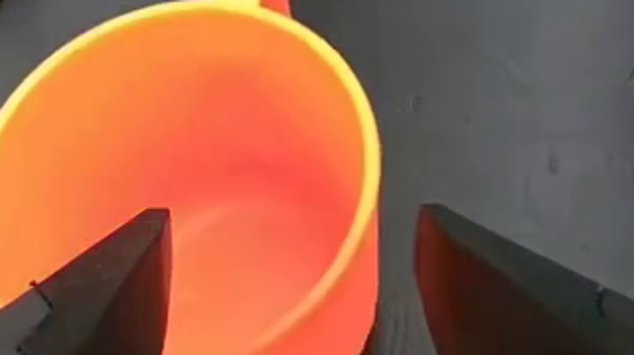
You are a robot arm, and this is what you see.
pointing line of jaws within 1 inch of the cup at pixel (x=287, y=239) no
Looking down the gripper's axis, how far ahead of the tips is the cup at pixel (x=287, y=239)? (Unit: inches) about 3 inches
